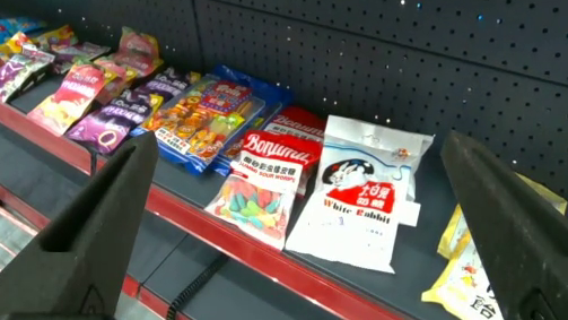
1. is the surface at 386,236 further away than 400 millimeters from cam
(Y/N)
Y
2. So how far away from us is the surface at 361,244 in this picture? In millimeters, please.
483
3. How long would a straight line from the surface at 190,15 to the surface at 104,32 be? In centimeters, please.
31.1
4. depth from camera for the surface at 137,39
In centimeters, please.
83.1
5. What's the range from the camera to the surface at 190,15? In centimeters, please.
71.1
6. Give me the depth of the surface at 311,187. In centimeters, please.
55.6
